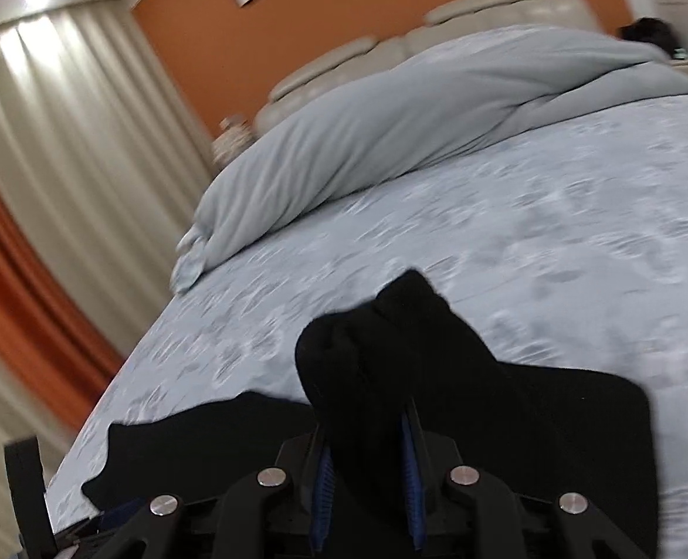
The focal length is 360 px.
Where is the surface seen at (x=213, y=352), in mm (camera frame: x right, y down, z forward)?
(-237, 127, 610)

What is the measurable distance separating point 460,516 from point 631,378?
0.246 meters

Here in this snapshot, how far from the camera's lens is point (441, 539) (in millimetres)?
57

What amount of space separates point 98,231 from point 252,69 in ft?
4.195

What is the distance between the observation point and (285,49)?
1767 mm

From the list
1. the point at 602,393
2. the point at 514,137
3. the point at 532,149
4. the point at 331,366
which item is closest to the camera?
the point at 331,366

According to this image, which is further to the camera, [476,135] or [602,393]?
[476,135]

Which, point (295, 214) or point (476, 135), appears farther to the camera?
point (295, 214)

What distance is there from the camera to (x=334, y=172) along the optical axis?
874mm

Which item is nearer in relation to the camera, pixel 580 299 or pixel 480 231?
pixel 580 299

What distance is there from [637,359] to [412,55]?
165.5cm

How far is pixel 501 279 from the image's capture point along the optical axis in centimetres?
38.4

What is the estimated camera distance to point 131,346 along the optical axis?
4.909 feet

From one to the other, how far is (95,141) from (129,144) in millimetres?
223

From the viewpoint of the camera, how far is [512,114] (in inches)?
29.34

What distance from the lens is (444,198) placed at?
2.130 feet

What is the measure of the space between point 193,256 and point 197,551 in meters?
1.084

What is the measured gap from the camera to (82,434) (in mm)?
648

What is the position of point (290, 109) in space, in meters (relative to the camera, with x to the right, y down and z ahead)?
(-0.290, -0.894, 1.732)

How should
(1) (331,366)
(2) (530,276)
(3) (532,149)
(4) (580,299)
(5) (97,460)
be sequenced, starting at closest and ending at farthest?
1. (1) (331,366)
2. (4) (580,299)
3. (2) (530,276)
4. (5) (97,460)
5. (3) (532,149)

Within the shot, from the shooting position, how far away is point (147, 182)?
176.9 cm

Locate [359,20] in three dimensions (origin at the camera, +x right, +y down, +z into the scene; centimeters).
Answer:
(5.6, -138.9, 156.0)

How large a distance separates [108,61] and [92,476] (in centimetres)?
230.3
